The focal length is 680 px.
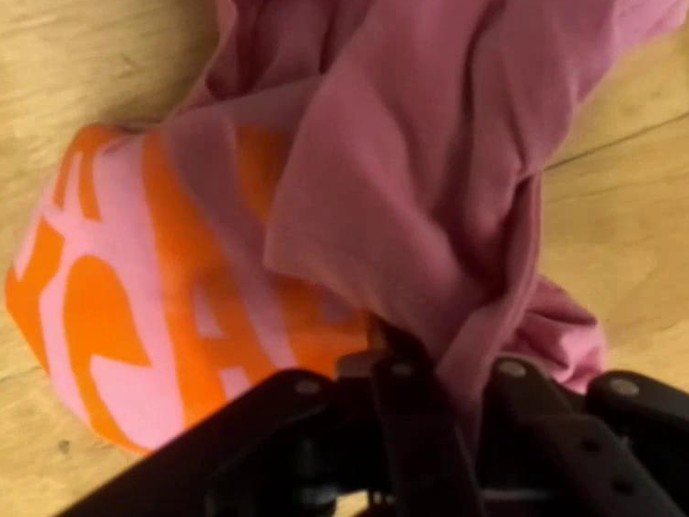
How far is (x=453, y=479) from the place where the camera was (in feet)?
0.300

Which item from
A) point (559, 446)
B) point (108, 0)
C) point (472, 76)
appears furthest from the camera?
point (108, 0)

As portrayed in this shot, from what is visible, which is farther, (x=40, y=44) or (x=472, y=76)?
(x=40, y=44)

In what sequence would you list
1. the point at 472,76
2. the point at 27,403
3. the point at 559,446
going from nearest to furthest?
the point at 559,446
the point at 472,76
the point at 27,403

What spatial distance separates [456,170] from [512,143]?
0.038 ft

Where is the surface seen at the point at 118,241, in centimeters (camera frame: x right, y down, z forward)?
(-5.8, -0.4, 16.9)

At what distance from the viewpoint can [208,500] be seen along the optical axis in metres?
0.093

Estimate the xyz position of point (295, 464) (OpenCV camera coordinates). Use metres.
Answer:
(-0.009, 0.036, 0.118)

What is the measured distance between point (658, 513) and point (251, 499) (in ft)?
0.190

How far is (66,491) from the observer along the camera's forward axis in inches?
9.71

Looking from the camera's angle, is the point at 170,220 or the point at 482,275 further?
the point at 170,220

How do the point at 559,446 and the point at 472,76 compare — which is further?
the point at 472,76

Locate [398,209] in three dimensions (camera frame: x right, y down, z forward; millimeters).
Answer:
(10, -10, 133)

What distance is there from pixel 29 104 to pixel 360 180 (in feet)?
0.400

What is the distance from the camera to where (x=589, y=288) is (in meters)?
0.247

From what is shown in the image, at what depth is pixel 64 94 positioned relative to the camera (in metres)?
0.198

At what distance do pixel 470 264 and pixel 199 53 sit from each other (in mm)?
113

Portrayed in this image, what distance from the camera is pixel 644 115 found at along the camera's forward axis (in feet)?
0.747

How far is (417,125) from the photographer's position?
0.435 ft

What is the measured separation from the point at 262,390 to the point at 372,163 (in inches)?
1.91

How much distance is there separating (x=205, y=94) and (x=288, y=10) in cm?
3.3

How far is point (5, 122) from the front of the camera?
19.9 centimetres

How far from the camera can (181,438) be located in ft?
0.343
